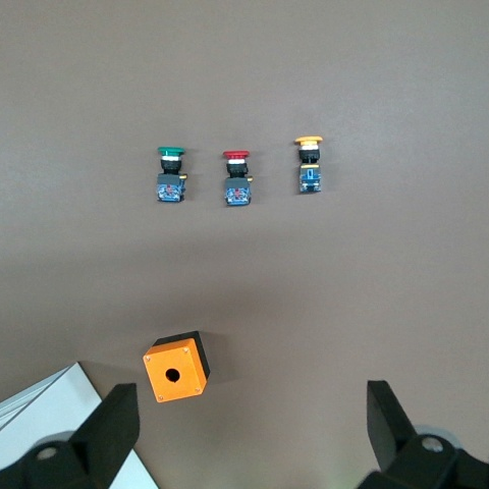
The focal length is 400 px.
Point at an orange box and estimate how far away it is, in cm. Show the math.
Position in the image: (175, 362)
Edge pixels: (170, 336), (184, 398)
Size in the image = sqrt((184 - 170)^2 + (398 - 336)^2) = 64 px
True size: about 9.8 cm
Distance from the camera = focal length * true size / size in the image = 400 * 9.8 / 64 = 61.3 cm
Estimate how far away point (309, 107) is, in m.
0.572
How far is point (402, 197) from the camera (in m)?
0.590
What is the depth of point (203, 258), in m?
0.616
